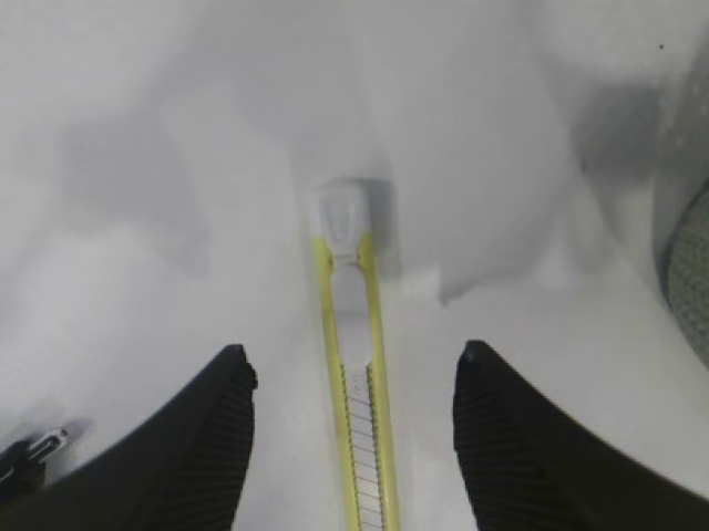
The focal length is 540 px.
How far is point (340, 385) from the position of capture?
144mm

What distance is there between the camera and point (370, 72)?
133mm

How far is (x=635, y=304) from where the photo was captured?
15.5 cm

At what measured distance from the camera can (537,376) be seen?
0.157 metres

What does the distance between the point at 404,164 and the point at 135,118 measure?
0.066 m

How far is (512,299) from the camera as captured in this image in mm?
151

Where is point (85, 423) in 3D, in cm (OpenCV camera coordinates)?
(-7.3, 4.8, 14.7)

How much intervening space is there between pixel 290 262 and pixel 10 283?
69 mm

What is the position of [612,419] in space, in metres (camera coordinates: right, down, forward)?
(0.076, 0.052, 0.163)

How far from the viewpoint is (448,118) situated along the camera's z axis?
13.8cm

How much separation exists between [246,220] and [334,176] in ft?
0.082

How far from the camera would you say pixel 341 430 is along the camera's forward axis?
148mm

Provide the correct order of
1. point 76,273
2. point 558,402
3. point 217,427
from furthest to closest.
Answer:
point 558,402
point 76,273
point 217,427

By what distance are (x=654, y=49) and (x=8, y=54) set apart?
0.156 meters

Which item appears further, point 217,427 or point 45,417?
point 45,417

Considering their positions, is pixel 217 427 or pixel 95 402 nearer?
pixel 217 427

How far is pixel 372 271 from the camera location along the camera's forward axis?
5.51 inches

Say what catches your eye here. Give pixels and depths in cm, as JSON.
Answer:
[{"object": "yellow utility knife", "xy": [355, 366], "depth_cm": 14.0}]
